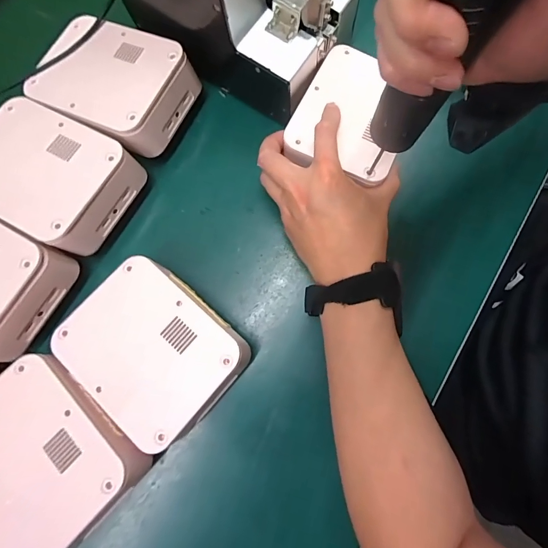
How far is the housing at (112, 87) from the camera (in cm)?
35.5
